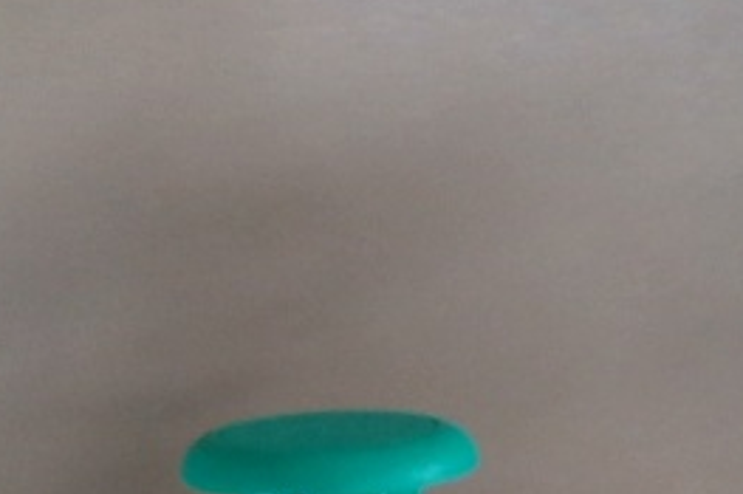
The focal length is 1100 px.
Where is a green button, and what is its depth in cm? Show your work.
Position in the image: (320, 481)
Endpoints: (185, 479), (456, 479)
Size in pixels = 456 - 185 = 271 px
Physical size ~ 3.6 cm
Distance = focal length * physical size / size in pixels = 1100 * 3.6 / 271 = 14.6 cm
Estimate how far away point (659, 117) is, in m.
0.268
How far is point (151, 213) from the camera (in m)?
0.274
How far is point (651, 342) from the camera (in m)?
0.283
